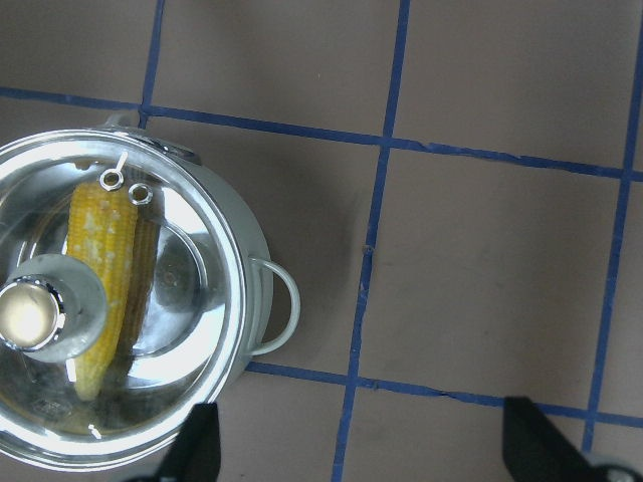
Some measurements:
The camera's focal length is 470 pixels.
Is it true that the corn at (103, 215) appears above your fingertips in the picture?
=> Yes.
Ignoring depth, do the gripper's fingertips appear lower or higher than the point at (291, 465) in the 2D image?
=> Higher.
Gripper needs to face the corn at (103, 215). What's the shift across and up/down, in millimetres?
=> Left by 188 mm, then up by 54 mm.
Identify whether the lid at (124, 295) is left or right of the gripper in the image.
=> Left.
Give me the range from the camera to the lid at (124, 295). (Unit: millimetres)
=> 391 mm.
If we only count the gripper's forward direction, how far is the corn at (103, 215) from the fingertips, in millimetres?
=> 221 mm.
